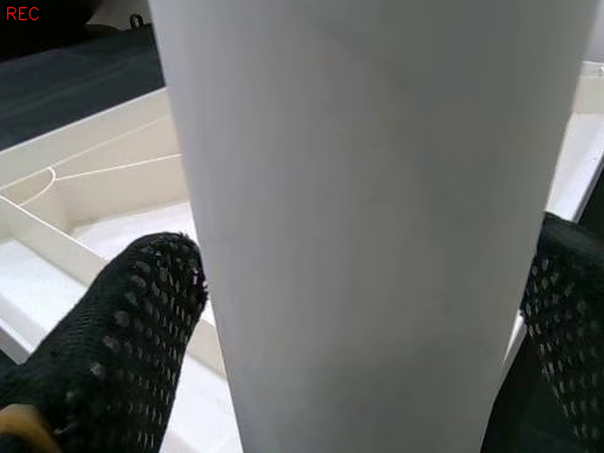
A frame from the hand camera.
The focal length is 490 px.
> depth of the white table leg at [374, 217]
From the lens, the white table leg at [374, 217] is about 5.3 cm away.
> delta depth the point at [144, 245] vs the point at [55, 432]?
The additional distance from the camera to the point at [144, 245], beyond the point at [55, 432], is 2.9 cm.
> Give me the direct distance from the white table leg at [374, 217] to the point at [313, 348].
distance from the white table leg at [374, 217] to the point at [313, 348] is roughly 1.9 cm
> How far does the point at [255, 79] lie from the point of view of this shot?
From where the picture was taken, the point at [255, 79] is about 5.2 cm away.
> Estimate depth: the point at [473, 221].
From where the picture was taken, the point at [473, 221] is about 5.5 cm away.
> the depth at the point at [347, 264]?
The camera sees the point at [347, 264] at a depth of 5.6 cm.
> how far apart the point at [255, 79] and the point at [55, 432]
The distance from the point at [255, 79] to the point at [55, 432] is 4.5 cm.
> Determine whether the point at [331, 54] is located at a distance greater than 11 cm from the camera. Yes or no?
no
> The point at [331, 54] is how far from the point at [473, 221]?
Taking depth into account, the point at [473, 221] and the point at [331, 54] are 2.4 cm apart.
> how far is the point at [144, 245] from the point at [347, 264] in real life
The segment joining the point at [347, 264] and the point at [144, 245] has a length of 4.3 cm.
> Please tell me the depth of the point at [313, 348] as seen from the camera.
The point at [313, 348] lies at roughly 6.2 cm from the camera.
